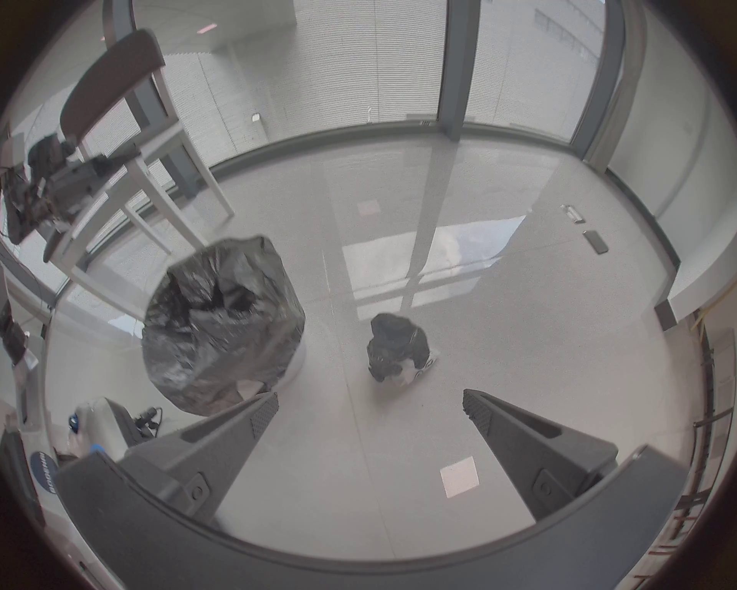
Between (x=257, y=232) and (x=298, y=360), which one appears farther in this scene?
(x=257, y=232)

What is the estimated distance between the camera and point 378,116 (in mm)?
848

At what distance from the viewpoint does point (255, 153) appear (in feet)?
2.627

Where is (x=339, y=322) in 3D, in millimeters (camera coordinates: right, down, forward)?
(-66, 61, 451)

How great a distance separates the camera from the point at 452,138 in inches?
34.56

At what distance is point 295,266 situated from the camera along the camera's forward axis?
533 millimetres

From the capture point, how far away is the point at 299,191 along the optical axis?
701 mm

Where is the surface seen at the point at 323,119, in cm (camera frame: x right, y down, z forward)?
(-23.2, -90.5, 80.3)

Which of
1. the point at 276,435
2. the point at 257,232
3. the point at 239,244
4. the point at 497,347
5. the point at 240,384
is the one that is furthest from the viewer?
the point at 257,232

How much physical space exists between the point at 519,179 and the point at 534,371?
0.869 m

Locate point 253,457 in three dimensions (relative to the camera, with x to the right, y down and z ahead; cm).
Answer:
(-24.7, 34.8, 31.5)

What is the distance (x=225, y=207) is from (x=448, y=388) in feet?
3.019

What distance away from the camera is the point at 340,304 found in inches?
18.57

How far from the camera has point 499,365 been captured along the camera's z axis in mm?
377

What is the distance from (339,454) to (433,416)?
0.658 feet

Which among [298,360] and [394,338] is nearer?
[394,338]

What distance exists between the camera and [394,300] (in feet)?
1.531

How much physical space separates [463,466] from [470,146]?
1.332 meters

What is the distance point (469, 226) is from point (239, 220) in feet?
2.684

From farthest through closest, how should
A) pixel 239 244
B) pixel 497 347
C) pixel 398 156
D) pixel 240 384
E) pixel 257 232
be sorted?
pixel 398 156 → pixel 257 232 → pixel 497 347 → pixel 239 244 → pixel 240 384

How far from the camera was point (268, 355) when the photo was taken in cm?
22.1

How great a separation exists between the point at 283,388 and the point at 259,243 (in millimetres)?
304

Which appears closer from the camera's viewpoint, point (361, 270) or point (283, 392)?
point (283, 392)
